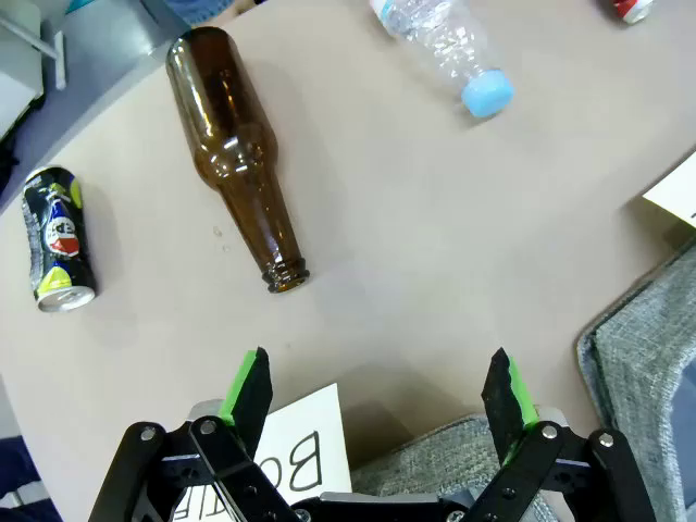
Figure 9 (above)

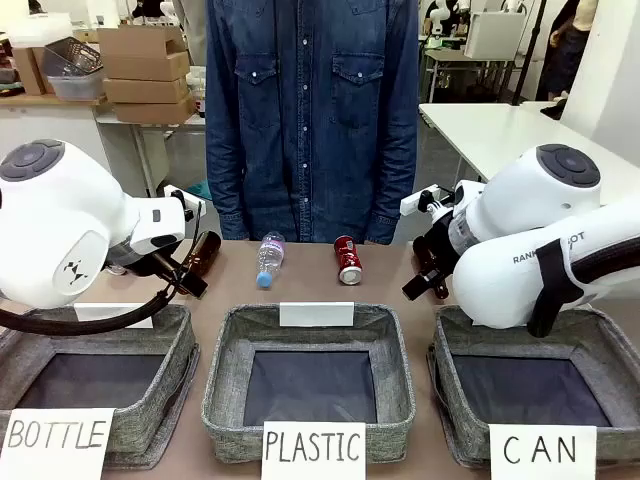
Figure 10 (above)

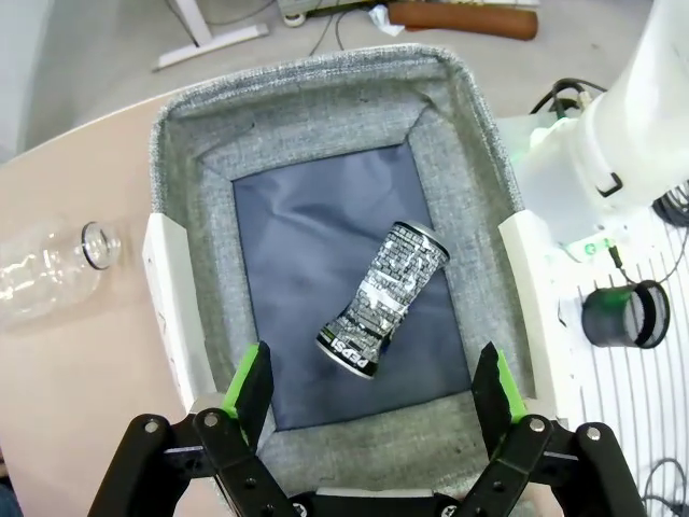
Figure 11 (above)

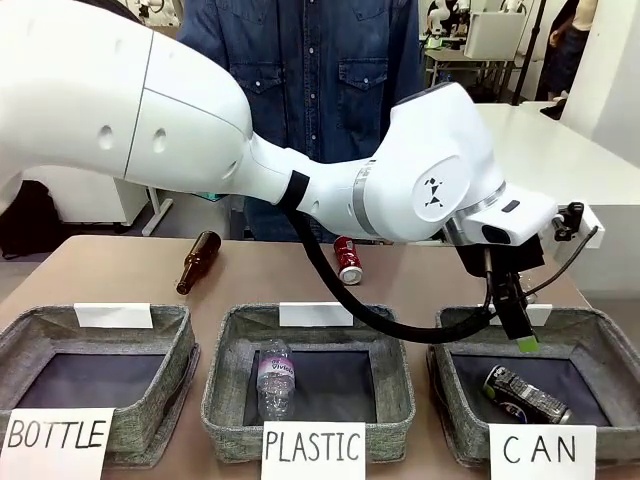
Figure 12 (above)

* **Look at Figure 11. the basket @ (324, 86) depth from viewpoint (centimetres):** 26.2
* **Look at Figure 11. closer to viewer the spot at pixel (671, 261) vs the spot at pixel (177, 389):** spot at pixel (177, 389)
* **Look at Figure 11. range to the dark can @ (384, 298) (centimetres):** 26.3
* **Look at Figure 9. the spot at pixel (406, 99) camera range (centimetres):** 24.9
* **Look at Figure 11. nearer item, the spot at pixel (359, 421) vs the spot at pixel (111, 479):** spot at pixel (111, 479)
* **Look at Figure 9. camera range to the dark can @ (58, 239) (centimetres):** 24.5
